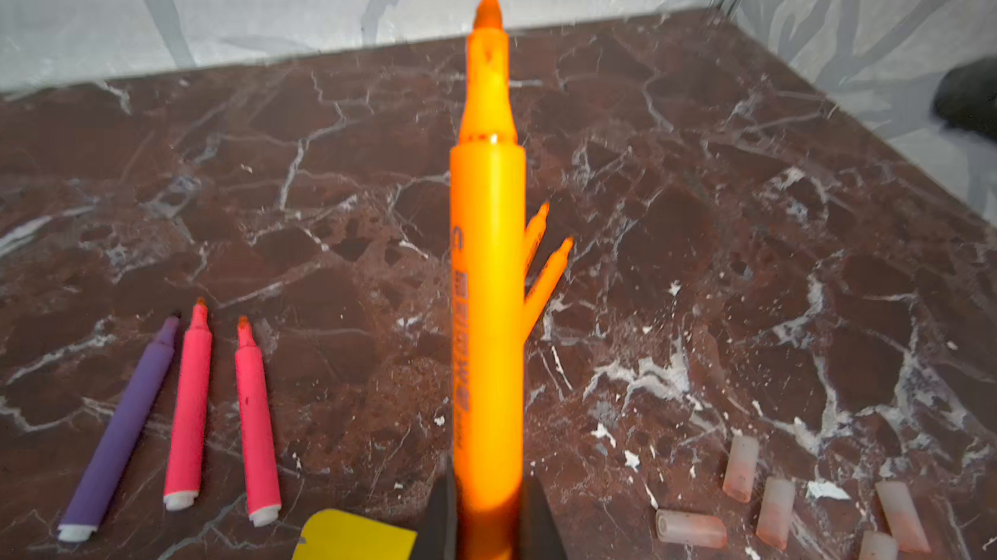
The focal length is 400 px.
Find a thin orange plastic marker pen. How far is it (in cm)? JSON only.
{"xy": [487, 158], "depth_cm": 7.2}
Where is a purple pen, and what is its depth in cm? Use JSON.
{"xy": [96, 488], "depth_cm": 20.9}
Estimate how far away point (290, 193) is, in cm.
34.4
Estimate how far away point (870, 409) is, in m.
0.299
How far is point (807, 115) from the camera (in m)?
0.508
